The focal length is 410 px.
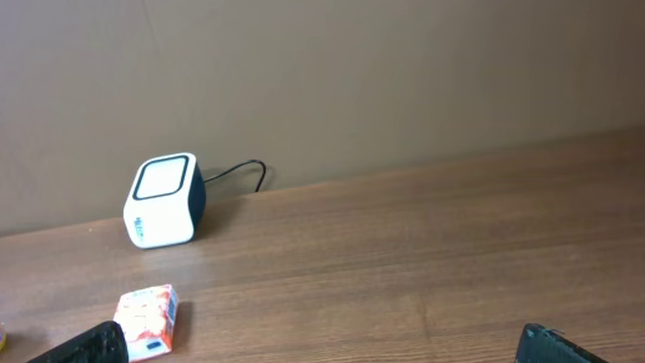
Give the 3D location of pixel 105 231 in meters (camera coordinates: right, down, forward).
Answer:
(-0.336, 0.077, 0.621)

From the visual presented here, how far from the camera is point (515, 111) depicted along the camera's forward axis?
1.978 ft

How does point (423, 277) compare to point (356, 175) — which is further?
point (356, 175)

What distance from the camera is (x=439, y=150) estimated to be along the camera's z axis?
24.80 inches

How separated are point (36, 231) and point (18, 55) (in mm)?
285

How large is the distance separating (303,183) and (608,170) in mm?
419

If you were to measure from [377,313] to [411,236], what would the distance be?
12.6cm

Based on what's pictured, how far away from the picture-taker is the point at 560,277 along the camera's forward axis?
354 millimetres

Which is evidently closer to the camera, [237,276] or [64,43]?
[237,276]

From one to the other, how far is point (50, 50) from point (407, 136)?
530 mm

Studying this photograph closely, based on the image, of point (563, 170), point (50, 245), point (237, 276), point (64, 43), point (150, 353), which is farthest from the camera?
point (50, 245)

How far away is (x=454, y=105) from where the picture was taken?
601 mm

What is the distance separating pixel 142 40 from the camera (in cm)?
56.6

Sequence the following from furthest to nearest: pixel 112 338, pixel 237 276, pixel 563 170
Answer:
pixel 563 170 > pixel 237 276 > pixel 112 338

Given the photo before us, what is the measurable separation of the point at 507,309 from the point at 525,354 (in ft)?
0.894

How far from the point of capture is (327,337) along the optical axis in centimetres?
34.1

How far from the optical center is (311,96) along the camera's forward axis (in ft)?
1.960

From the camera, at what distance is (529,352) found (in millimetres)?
88

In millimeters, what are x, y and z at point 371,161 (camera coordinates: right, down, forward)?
(77, -31, 639)

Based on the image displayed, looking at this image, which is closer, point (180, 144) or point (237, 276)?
point (237, 276)

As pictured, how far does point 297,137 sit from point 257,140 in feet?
0.203

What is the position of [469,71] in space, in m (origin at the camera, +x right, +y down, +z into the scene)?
(0.210, -0.156, 0.579)

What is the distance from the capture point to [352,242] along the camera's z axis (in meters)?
0.465
